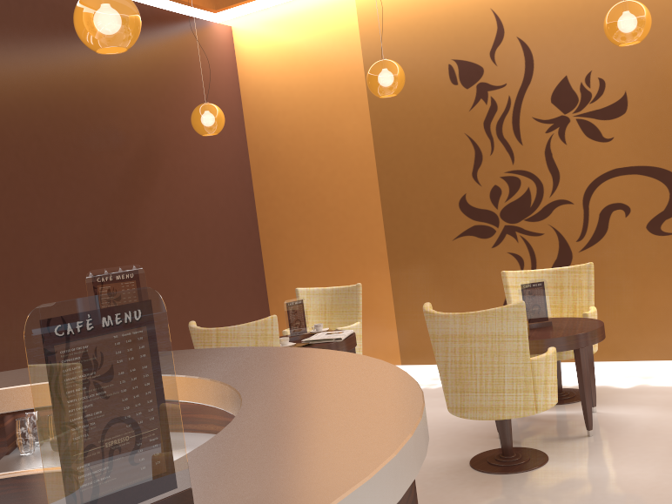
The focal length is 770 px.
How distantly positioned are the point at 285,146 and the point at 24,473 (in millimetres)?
5564

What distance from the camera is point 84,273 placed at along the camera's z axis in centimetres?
612

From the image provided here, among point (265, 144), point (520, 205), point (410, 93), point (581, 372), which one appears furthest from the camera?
point (265, 144)

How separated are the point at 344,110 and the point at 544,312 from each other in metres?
3.26

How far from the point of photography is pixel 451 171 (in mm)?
7152

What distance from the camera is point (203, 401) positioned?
9.03 feet

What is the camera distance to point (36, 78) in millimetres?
5855

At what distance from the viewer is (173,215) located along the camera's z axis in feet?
23.7

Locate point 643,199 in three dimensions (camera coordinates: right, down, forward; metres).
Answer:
(2.54, -0.43, 6.31)

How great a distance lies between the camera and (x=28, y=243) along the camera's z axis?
5.58 meters

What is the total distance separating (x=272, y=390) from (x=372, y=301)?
212 inches

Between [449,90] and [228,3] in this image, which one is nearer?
[449,90]

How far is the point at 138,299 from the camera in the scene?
1359 millimetres

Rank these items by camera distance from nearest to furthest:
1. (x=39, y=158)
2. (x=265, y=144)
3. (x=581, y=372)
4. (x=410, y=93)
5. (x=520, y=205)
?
1. (x=581, y=372)
2. (x=39, y=158)
3. (x=520, y=205)
4. (x=410, y=93)
5. (x=265, y=144)

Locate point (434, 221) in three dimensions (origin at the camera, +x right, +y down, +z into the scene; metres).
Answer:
(0.94, -0.29, 7.29)

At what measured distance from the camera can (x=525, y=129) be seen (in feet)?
22.2

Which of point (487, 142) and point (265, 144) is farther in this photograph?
point (265, 144)

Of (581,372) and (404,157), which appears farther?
(404,157)

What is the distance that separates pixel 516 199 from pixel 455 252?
76cm

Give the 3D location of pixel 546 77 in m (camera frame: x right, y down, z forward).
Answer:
(1.81, -1.50, 6.62)

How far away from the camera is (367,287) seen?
7.74 metres

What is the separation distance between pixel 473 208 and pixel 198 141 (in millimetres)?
2761

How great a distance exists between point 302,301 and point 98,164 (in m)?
2.03
